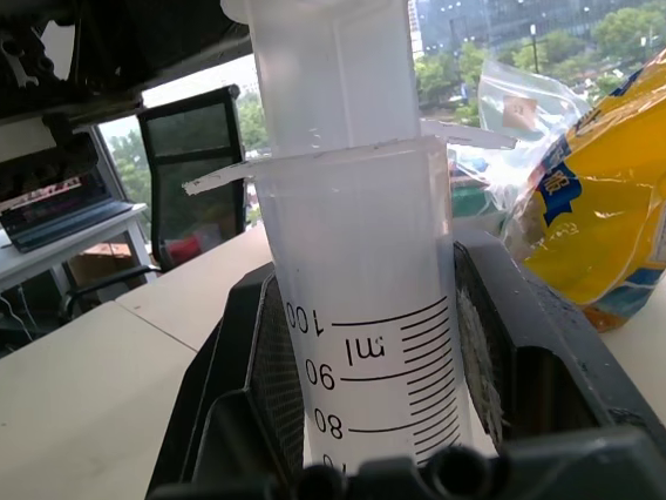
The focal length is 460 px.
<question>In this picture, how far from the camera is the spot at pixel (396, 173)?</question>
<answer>About 7.4 centimetres.</answer>
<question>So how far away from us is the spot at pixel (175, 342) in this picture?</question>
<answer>About 44.2 centimetres.</answer>
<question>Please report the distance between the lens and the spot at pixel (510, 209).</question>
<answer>About 36.0 centimetres.</answer>
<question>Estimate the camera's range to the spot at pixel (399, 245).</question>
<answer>About 7.7 centimetres.</answer>
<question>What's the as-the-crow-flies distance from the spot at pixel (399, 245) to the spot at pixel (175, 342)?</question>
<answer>About 40.8 centimetres.</answer>
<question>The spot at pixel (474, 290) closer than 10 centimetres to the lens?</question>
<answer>Yes.</answer>
